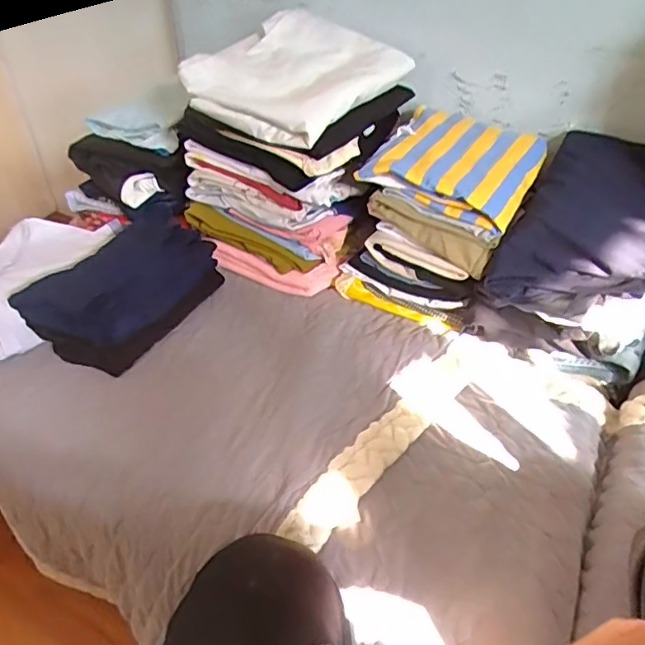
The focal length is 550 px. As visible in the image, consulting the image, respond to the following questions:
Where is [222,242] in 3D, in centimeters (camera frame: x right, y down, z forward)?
(-15.3, -12.3, 83.6)

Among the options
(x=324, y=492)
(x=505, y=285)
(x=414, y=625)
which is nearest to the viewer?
(x=414, y=625)

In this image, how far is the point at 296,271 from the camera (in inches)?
31.37

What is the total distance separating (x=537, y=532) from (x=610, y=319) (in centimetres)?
27.6

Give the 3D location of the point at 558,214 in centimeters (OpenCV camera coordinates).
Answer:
(30.6, -14.0, 71.0)

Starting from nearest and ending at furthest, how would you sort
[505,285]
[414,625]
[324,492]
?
1. [414,625]
2. [324,492]
3. [505,285]

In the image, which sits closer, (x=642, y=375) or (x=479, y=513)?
(x=479, y=513)

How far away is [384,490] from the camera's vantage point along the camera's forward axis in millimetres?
569

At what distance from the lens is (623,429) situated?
2.107 feet

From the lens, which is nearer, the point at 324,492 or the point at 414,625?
the point at 414,625

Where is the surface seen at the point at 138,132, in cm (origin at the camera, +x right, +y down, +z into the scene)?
(-31.3, -32.2, 92.9)

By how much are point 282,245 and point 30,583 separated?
689 mm

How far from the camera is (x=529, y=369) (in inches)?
27.27

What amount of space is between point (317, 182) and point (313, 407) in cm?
30.4

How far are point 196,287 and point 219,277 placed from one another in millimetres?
56

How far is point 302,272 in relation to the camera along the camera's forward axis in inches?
31.43

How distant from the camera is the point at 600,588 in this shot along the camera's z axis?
518 millimetres

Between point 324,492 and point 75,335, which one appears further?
point 75,335

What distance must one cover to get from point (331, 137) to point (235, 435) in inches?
15.74

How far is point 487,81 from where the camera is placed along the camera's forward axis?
2.745 ft

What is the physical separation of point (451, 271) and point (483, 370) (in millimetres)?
140

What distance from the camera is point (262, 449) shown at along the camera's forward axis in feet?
1.950

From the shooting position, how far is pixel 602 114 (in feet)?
2.532
